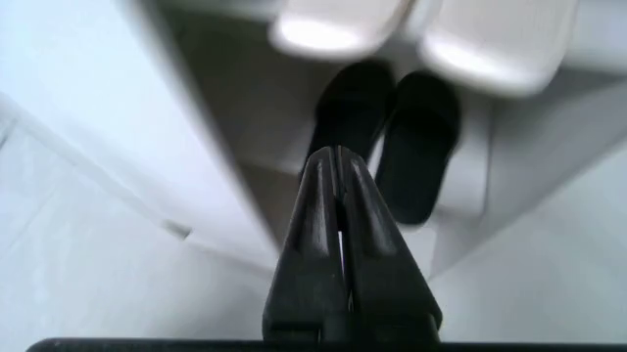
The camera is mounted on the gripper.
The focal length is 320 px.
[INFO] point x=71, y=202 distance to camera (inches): 39.1
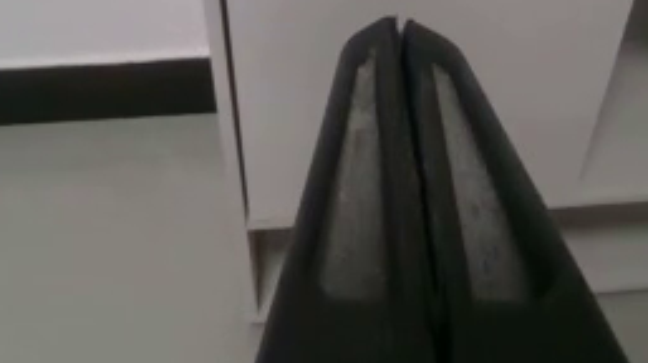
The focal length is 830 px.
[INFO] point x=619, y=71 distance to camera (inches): 31.1
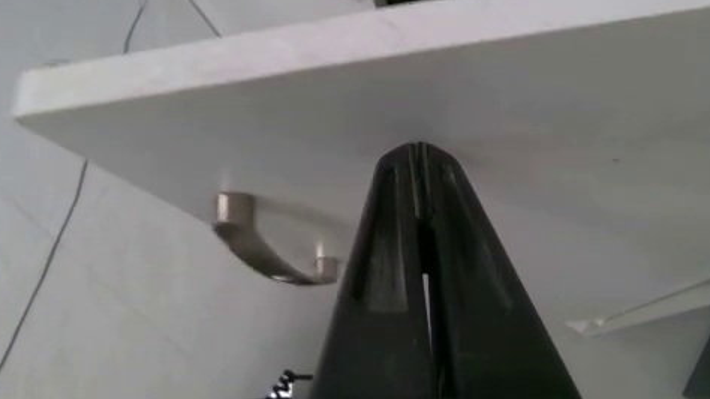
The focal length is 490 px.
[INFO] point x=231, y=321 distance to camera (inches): 41.4
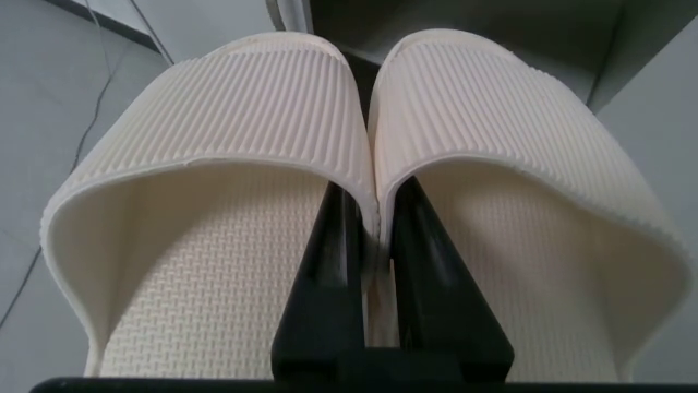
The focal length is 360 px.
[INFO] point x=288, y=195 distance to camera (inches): 7.0
